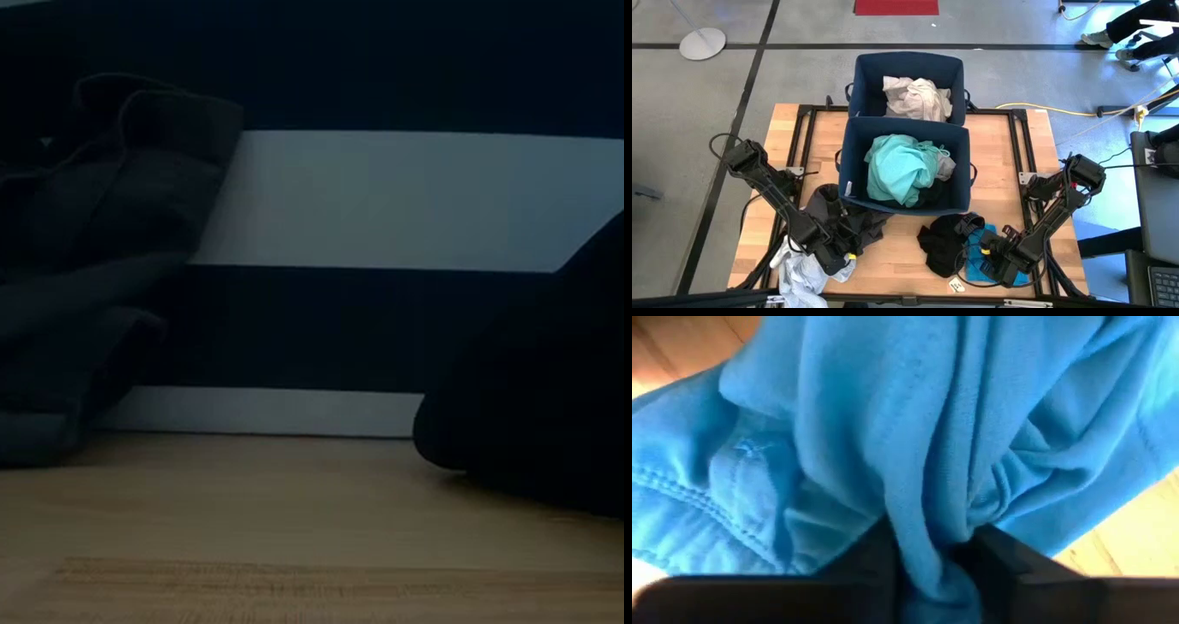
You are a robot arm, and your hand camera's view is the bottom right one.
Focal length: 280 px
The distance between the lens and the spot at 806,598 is 0.03 m.
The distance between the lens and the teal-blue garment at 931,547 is 0.08 m.
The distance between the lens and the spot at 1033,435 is 0.09 m.
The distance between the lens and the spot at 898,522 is 0.08 m.
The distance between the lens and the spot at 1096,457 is 0.09 m.
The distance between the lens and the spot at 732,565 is 0.11 m.
